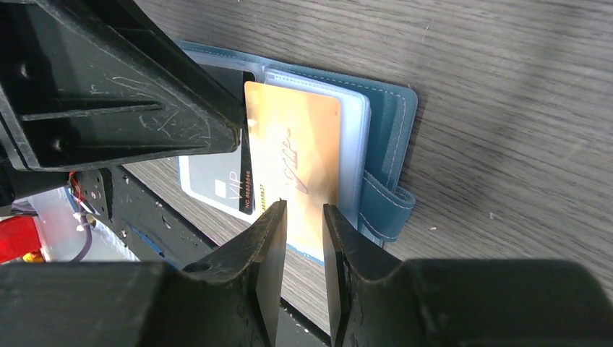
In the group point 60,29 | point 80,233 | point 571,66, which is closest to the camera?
point 571,66

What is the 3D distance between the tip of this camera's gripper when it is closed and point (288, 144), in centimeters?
3.2

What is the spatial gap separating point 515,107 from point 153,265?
0.374 feet

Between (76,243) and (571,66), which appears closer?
(571,66)

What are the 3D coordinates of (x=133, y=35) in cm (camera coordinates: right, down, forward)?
(-7.6, -6.0, 13.4)

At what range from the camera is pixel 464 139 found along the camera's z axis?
0.115 metres

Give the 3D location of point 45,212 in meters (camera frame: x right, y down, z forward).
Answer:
(-0.485, 0.070, 0.570)

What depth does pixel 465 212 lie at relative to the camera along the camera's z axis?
0.403 ft

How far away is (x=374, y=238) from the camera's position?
14.4cm

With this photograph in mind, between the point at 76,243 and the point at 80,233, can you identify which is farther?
the point at 76,243

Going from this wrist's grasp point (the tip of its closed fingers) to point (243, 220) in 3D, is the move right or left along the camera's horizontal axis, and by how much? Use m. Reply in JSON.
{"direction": "left", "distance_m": 0.041}

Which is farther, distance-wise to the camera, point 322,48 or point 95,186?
point 95,186

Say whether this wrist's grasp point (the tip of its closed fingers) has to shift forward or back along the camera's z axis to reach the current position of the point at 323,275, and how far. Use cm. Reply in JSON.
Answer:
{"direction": "forward", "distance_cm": 3.5}

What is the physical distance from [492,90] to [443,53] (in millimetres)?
21

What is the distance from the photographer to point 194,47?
0.182 m

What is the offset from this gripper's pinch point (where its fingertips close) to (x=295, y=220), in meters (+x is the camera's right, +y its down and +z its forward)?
(-0.004, 0.007, 0.014)

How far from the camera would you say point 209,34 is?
17.7cm

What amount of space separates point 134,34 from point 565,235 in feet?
0.607

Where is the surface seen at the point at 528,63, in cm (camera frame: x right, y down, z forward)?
(6.9, -3.5, 9.7)

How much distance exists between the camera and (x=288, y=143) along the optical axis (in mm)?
147

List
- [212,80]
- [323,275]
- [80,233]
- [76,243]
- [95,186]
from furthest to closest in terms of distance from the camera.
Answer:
[76,243]
[80,233]
[95,186]
[323,275]
[212,80]

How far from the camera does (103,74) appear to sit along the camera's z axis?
0.123 metres

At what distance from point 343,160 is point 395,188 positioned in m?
0.025

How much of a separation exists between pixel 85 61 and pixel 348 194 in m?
0.117

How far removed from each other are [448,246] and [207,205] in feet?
0.561

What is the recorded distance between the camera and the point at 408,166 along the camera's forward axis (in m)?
0.131

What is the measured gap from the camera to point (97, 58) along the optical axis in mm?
119
